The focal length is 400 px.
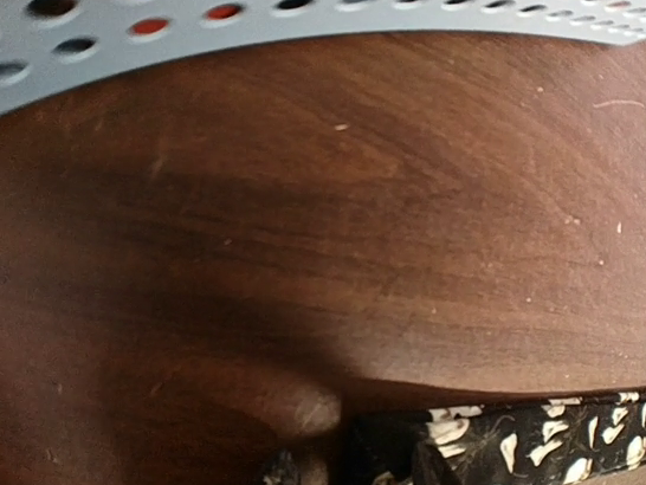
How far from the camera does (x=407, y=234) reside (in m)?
0.106

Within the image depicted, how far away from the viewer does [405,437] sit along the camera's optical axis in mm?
93

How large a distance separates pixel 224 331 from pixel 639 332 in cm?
18.6

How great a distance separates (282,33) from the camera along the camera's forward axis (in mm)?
87

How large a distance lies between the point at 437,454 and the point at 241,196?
7.6cm

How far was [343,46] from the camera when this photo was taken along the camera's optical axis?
0.331 feet

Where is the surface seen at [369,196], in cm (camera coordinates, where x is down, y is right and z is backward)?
(-1.2, 1.2, -10.2)

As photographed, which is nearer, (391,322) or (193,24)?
(193,24)

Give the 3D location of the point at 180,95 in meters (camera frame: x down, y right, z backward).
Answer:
(-0.035, -0.035, -0.088)

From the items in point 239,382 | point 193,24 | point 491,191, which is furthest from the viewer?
point 491,191

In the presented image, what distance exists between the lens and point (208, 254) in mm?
90

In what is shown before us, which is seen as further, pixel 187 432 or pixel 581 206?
pixel 581 206

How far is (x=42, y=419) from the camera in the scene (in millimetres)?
75

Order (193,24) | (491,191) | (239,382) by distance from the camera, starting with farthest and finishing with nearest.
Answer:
(491,191), (239,382), (193,24)

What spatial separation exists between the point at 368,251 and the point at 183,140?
0.054 m

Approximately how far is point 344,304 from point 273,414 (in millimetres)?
34

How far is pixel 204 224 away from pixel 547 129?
0.120 meters

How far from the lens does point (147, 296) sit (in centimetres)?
8.5

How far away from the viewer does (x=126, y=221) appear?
3.31 inches

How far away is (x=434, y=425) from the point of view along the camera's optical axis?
96 millimetres

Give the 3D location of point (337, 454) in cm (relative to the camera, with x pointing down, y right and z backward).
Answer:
(5.8, 0.3, -9.9)

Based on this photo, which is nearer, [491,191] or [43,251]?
[43,251]

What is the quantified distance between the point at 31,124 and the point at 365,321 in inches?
3.88
